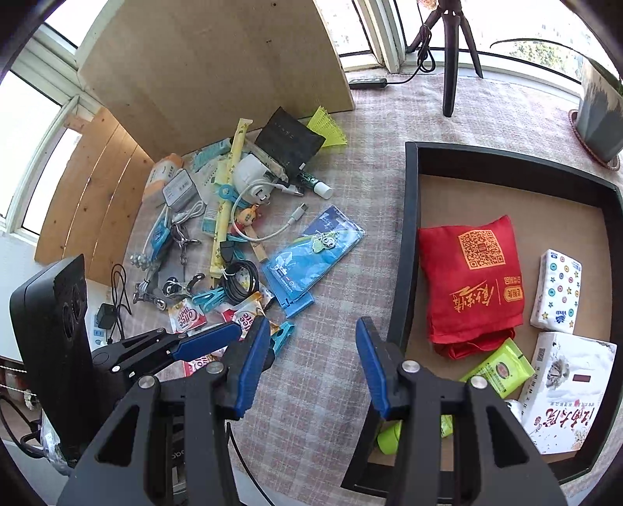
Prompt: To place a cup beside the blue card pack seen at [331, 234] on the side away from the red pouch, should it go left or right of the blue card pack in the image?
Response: left

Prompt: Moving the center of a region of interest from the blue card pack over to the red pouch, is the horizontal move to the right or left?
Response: right

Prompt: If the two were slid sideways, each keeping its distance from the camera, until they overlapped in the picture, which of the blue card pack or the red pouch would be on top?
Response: the red pouch

